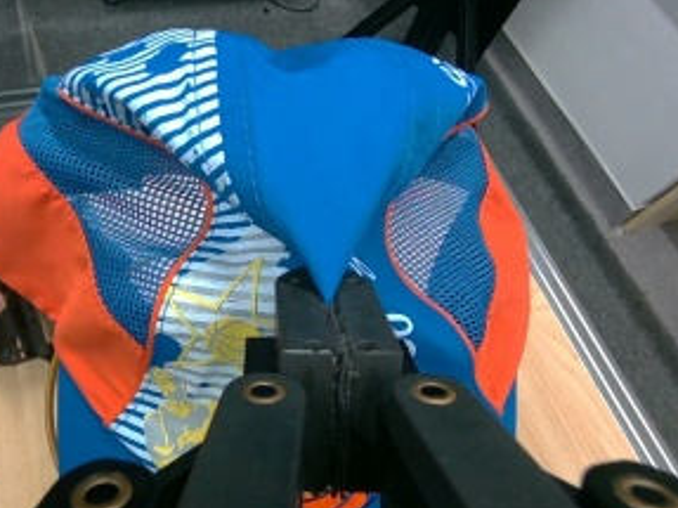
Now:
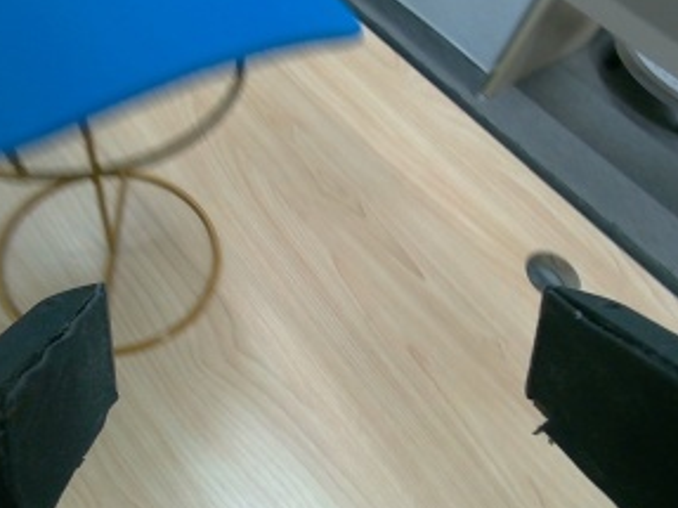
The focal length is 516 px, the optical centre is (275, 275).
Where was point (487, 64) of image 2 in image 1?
[637, 203]
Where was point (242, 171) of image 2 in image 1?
hidden
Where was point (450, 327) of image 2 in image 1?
out of view
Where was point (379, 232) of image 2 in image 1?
hidden
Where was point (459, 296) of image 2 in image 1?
out of view
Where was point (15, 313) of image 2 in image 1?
hidden
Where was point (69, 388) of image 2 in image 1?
on the gripper
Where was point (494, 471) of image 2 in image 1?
out of view
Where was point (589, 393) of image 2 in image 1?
on the gripper
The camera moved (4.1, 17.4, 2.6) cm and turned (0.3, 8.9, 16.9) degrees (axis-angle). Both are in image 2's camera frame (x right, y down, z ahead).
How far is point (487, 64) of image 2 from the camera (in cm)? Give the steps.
Match in image 1: (637, 203)
Lens distortion: small
Corrected for the turn = (637, 203) rotated by (-0.3, -8.9, -16.9) degrees = (497, 129)
Disparity in y = 129 − 64 = 65 px
Pixels from centre = 129 − 275 = -146 px
Depth = (focal length × move down − pixels from centre × move ahead) ÷ disparity = (516 × 17.4 − (-146) × 2.6) ÷ 65 = (8978.4 − (-379.6)) ÷ 65 = 9358 ÷ 65 = 144.0 cm
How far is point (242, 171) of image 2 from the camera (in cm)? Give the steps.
Match in image 1: hidden, so can't triangulate
Depth by eye ≈ 43.7 cm
